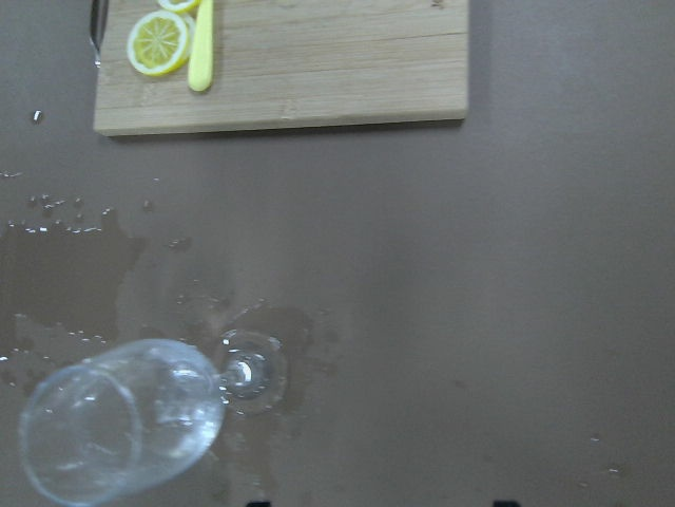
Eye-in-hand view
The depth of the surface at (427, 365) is 38.0 centimetres.
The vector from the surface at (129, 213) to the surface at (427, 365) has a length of 29.7 centimetres.
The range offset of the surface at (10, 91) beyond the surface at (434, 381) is 11.3 centimetres.
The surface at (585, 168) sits 37.1 centimetres from the camera.
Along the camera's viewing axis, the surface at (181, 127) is 43.1 centimetres out.
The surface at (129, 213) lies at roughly 44.7 centimetres from the camera.
